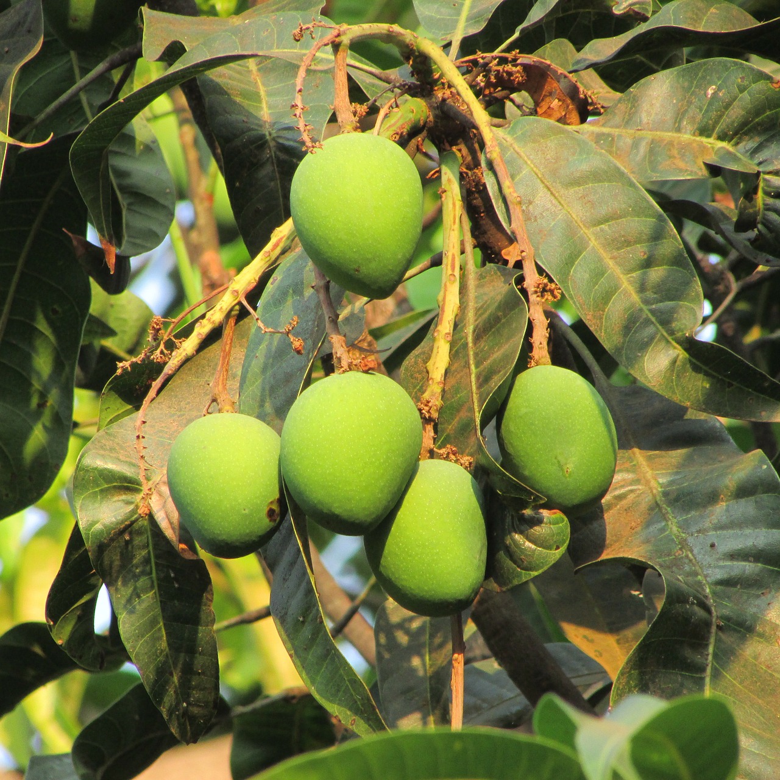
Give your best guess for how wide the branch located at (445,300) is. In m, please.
0.009 metres

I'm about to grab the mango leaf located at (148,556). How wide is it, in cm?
6.5 centimetres

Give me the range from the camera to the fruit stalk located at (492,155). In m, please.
0.697 metres

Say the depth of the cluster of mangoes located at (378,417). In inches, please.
24.8 inches

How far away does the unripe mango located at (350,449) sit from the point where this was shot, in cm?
62.1 centimetres

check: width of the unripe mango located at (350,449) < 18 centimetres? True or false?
True

